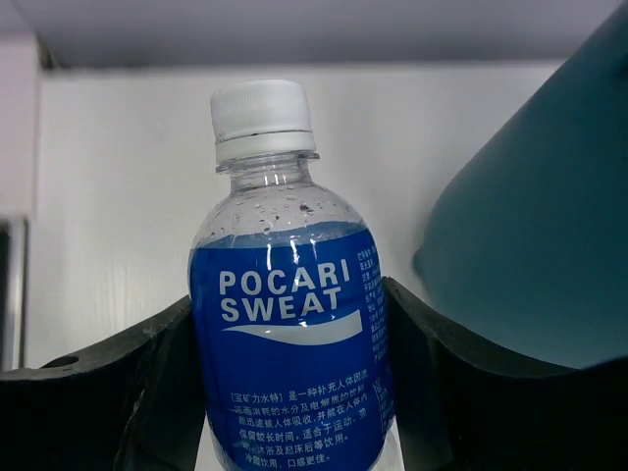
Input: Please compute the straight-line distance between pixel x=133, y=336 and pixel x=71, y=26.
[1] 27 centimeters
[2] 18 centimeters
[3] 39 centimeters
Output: [3] 39 centimeters
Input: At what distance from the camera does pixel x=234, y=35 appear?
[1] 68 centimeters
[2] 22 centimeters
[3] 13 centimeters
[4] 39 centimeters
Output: [4] 39 centimeters
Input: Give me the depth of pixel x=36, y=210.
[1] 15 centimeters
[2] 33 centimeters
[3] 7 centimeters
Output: [2] 33 centimeters
